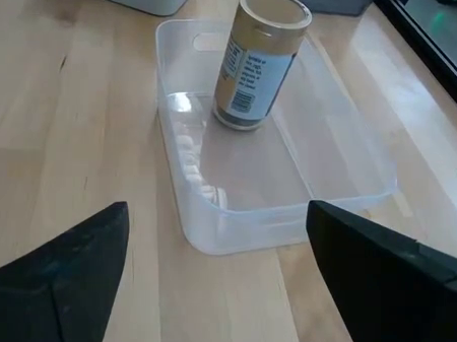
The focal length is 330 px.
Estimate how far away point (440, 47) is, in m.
0.47
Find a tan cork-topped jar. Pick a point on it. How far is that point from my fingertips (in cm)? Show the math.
Where the fingertips would meet: at (217, 220), depth ≈ 10.9 cm
Tan cork-topped jar: at (260, 57), depth ≈ 25.9 cm
Forward = object depth − fingertip depth = 25.9 − 10.9 = 15.0 cm
Right of the fingertips ≈ 4.8 cm
Down from the fingertips ≈ -10.3 cm
Distance = √(forward² + right² + down²) = √(15.0² + 4.8² + (-10.3)²) = 18.8 cm
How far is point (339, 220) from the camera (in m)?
0.09
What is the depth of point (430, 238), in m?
0.29
